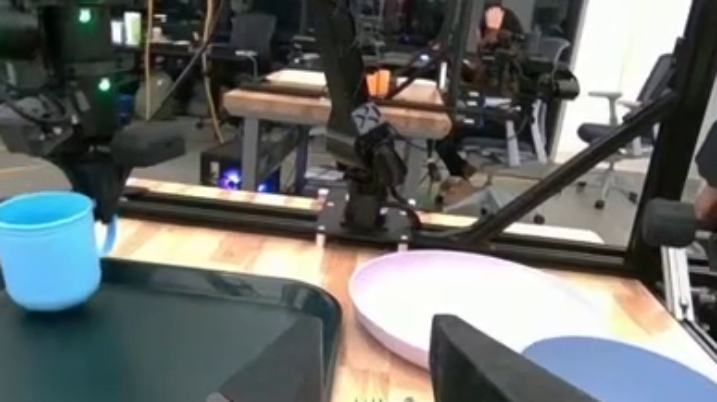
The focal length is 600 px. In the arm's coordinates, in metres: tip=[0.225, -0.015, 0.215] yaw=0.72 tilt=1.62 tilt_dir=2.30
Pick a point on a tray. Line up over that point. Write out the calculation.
Tray: at (102, 362)
Spot straight below the gripper: below the picture
Offset right in the picture: about -0.173 m
Offset up in the picture: about 0.341 m
Picture right, in the arm's axes = (cos(yaw), sin(yaw)) = (cos(0.72), sin(0.72)) = (0.752, 0.659)
Picture up, in the arm's axes = (-sin(yaw), cos(yaw)) = (-0.659, 0.752)
Move = offset right * picture right + offset up * picture up = -0.173 * (0.752, 0.659) + 0.341 * (-0.659, 0.752) = (-0.355, 0.142) m
Goal = tip + move = (0.225, -0.015) + (-0.355, 0.142) = (-0.130, 0.127) m
Distance to move = sqrt((-0.355)^2 + 0.142^2) = 0.382 m
Lined up before the move (within 0.02 m)? 0.382 >= 0.02, so no
